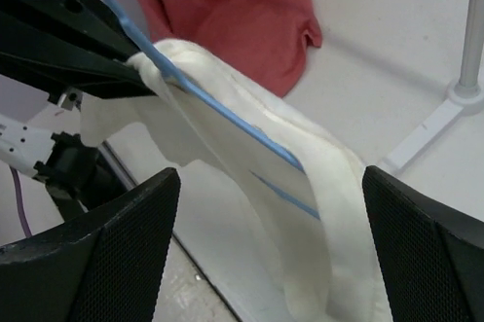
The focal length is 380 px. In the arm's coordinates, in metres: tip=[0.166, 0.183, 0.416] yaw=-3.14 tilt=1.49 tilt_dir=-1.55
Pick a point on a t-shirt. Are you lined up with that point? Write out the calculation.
T-shirt: pixel (335, 199)
Spot straight below the gripper: (354, 314)
Gap right in the image ≈ 0.021 m, after correcting for the viewing angle (in raw pixels, the point is left of the landing spot)
Gap up in the image ≈ -0.001 m
Image right, in the arm's axes = (cos(yaw), sin(yaw)) = (cos(-3.14), sin(-3.14)) = (-1.000, -0.002)
Image up, in the arm's axes = (-sin(yaw), cos(yaw)) = (0.002, -1.000)
Move = gap right * image right + gap up * image up = 0.021 * (-1.000, -0.002) + (-0.001) * (0.002, -1.000) = (-0.021, 0.001) m
New position = tip + move = (0.166, 0.183) + (-0.021, 0.001) = (0.145, 0.184) m
Distance to move = sqrt((-0.021)^2 + 0.001^2) = 0.021 m
Lined up (within 0.02 m)? 0.021 >= 0.02, so no
